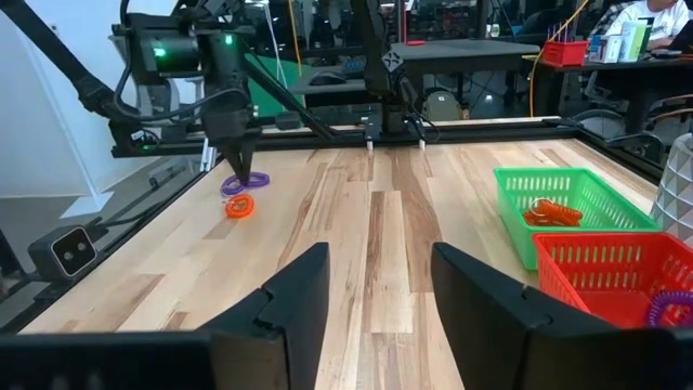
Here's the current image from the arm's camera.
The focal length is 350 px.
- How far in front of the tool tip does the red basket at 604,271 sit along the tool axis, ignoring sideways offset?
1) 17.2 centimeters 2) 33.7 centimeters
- 1) 17.2 centimeters
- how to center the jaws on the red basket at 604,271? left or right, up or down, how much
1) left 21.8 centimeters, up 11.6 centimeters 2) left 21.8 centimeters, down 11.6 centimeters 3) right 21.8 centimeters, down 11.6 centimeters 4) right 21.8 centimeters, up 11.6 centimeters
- 3) right 21.8 centimeters, down 11.6 centimeters
